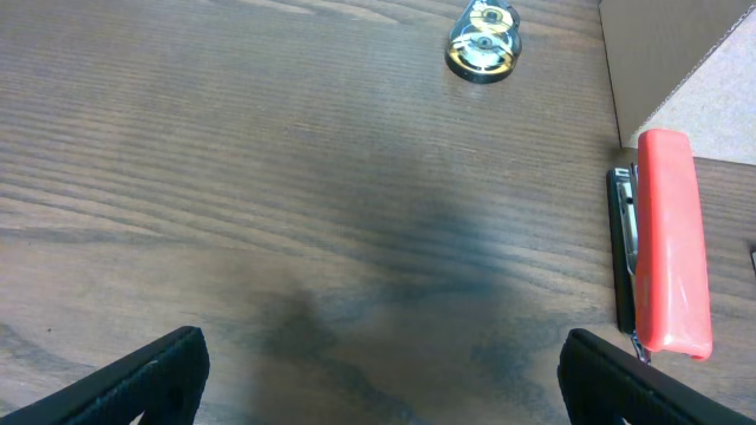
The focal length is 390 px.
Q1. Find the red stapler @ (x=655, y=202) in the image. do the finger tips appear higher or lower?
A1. Lower.

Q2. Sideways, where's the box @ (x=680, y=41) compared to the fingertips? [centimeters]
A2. Right 14.5 cm.

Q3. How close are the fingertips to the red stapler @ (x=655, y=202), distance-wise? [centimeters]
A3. About 14.3 cm.

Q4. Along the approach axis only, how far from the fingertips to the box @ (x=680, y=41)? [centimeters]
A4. About 13.0 cm.

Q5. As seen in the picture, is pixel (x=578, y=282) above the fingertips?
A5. Yes.

